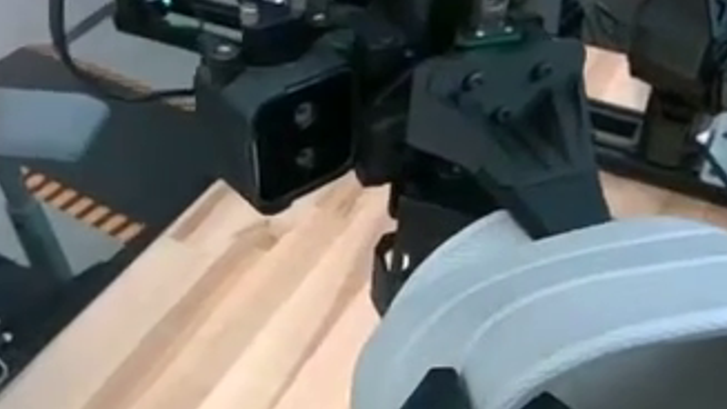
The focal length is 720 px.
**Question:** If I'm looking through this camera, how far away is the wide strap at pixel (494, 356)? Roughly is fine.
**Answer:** ~10 cm

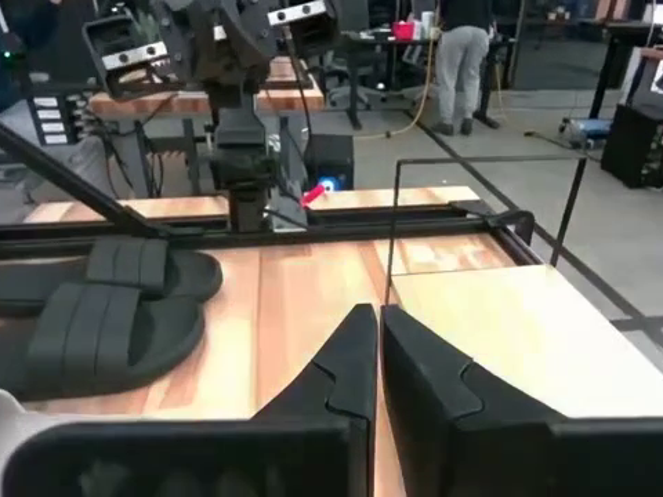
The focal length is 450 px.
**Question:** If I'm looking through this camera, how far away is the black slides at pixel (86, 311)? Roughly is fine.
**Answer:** ~42 cm

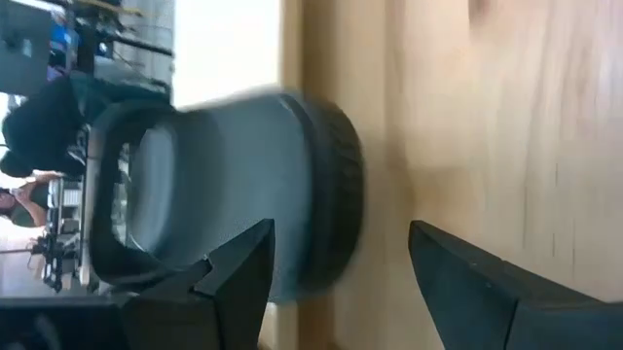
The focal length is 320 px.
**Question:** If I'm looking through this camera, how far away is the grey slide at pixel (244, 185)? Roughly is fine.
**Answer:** ~13 cm

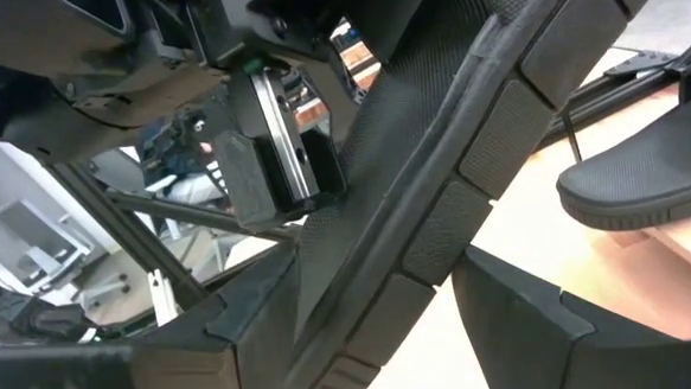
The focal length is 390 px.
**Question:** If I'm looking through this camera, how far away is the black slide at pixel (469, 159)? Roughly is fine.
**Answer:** ~10 cm

